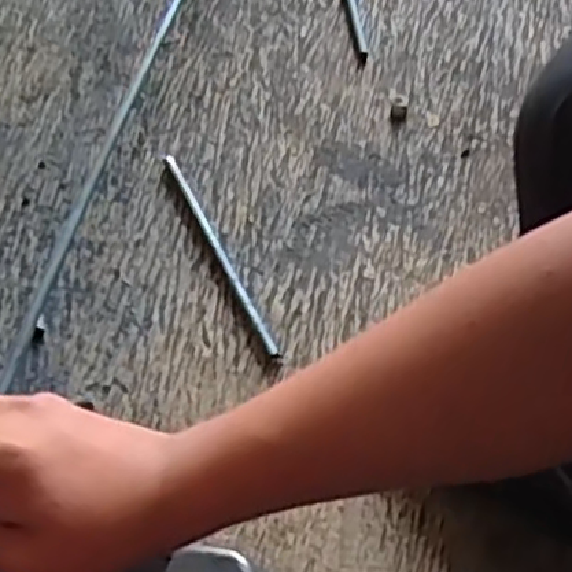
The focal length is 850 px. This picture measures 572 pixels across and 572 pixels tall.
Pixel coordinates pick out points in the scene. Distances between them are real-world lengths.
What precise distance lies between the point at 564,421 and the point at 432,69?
0.69 metres

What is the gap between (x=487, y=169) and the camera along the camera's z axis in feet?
2.81

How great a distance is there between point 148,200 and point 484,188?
1.119 ft

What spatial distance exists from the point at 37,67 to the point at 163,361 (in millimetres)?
403

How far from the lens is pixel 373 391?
0.32m

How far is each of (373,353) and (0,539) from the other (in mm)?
175

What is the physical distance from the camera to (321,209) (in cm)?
85.0

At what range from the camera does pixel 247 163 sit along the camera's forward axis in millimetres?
884

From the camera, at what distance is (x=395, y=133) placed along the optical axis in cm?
88.9

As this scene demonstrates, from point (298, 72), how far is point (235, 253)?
239 mm

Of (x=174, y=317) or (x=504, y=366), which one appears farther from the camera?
(x=174, y=317)

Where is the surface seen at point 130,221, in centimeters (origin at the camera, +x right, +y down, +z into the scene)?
(-15.5, -6.5, 85.9)

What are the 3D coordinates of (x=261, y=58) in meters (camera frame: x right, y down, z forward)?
(-0.028, -0.256, 0.946)

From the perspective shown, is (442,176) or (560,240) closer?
(560,240)

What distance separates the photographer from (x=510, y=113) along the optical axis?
88.7 cm

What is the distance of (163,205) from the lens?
86.3cm

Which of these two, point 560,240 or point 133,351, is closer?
point 560,240

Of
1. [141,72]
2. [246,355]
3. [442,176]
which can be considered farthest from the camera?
[141,72]

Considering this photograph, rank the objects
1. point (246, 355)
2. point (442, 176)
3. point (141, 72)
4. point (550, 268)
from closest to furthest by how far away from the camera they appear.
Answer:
point (550, 268)
point (246, 355)
point (442, 176)
point (141, 72)

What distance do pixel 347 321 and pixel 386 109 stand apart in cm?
25.6

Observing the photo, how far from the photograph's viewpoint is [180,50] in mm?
964

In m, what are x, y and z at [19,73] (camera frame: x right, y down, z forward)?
(-0.303, -0.242, 0.971)

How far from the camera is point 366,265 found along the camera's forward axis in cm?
81.6
